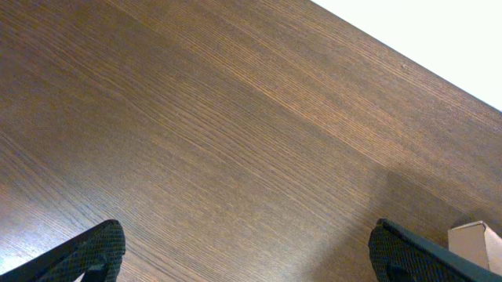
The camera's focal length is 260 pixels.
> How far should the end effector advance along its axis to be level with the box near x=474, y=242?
15.0 cm
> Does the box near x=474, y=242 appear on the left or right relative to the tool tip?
right
